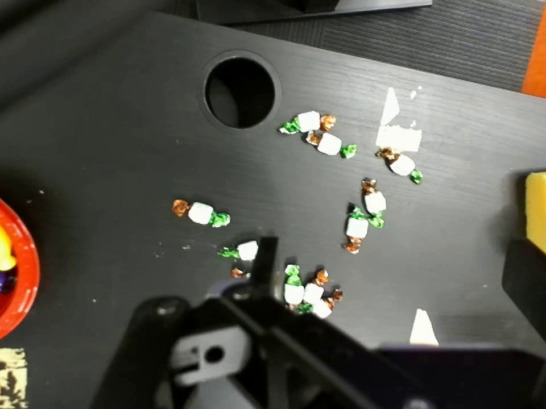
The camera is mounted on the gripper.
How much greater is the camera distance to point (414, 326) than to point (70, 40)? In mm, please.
75 millimeters.
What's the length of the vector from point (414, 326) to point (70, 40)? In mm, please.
499 millimeters.
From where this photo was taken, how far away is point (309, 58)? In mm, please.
443 millimeters.
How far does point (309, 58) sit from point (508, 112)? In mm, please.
239 millimeters.
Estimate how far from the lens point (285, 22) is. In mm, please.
1159 millimeters.
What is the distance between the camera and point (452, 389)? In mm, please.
80 millimeters.
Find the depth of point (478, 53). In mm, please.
1189 millimeters.
